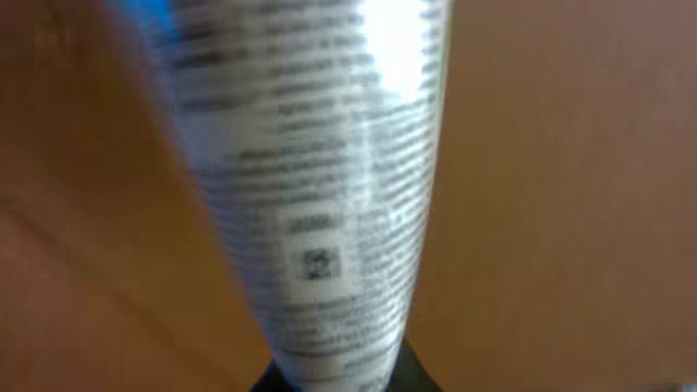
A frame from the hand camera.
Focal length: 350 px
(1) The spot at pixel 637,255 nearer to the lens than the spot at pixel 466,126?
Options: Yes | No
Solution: No
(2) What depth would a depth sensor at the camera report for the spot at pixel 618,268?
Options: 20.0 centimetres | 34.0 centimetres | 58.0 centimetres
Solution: 34.0 centimetres
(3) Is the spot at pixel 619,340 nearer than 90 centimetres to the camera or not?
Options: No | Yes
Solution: Yes
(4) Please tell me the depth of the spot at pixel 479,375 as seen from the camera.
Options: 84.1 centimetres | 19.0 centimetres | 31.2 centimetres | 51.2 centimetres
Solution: 51.2 centimetres
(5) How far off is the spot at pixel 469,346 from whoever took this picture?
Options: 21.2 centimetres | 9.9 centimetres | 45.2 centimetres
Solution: 45.2 centimetres
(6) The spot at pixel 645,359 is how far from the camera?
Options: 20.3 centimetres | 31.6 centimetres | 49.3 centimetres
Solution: 49.3 centimetres
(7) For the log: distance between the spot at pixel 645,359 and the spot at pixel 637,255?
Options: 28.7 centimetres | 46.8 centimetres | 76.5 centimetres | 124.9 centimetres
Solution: 28.7 centimetres
